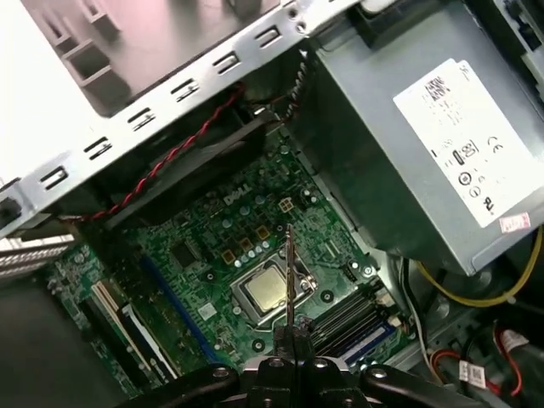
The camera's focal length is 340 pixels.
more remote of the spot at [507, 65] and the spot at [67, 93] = the spot at [67, 93]
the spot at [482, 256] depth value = 6.5 in
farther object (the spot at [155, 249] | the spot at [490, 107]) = the spot at [155, 249]
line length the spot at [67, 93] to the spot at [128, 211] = 8.9 in
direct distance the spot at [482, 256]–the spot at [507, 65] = 3.8 in
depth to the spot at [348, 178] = 9.5 in
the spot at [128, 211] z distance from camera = 6.1 in
